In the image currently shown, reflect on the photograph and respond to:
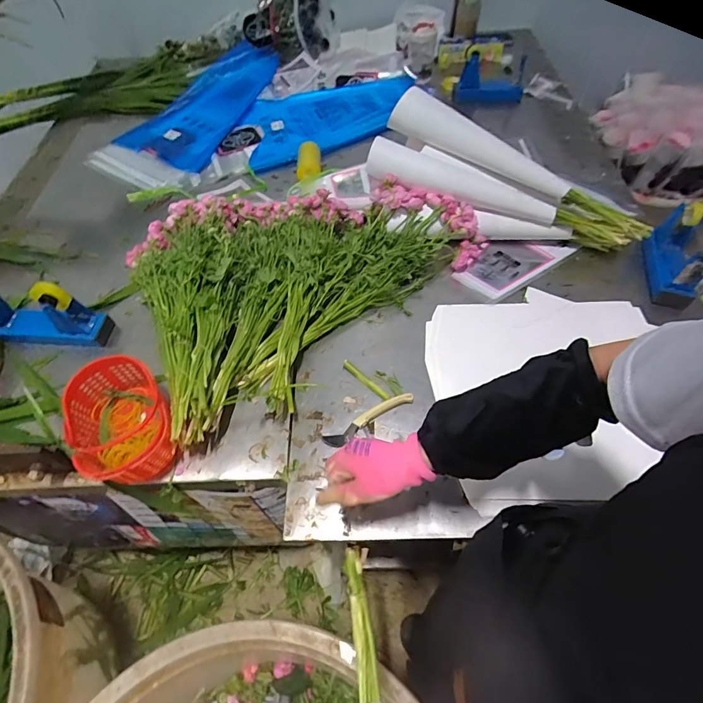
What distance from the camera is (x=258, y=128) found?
1.292 meters

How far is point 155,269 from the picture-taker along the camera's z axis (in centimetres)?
84.1

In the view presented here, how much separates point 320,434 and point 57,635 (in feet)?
2.458

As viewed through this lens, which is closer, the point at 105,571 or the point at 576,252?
the point at 576,252

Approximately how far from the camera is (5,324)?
79.2cm

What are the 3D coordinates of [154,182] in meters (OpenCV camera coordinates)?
(-0.549, -0.473, 1.144)

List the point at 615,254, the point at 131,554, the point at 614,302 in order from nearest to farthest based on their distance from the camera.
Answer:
1. the point at 614,302
2. the point at 615,254
3. the point at 131,554

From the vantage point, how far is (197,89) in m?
1.437

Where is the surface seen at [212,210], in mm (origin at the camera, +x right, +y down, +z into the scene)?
(-321, -326, 948)

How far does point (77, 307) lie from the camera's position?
78.5 cm

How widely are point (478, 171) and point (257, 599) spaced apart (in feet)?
4.291

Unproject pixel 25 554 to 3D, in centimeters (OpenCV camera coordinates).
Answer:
(-103.9, 64.7, 130.6)

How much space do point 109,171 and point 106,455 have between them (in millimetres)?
935

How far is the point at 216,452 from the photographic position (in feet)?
2.233

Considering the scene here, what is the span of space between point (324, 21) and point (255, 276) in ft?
4.742

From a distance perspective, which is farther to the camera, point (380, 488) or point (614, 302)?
point (614, 302)

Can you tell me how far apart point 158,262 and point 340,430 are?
514 mm

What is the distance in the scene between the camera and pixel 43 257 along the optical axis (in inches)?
38.32

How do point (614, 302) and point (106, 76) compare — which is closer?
point (614, 302)

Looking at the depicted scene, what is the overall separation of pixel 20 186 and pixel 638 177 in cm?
216.1

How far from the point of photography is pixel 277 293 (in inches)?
32.28

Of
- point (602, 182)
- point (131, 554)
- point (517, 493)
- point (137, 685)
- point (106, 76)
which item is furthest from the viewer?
point (106, 76)

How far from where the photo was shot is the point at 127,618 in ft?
3.947
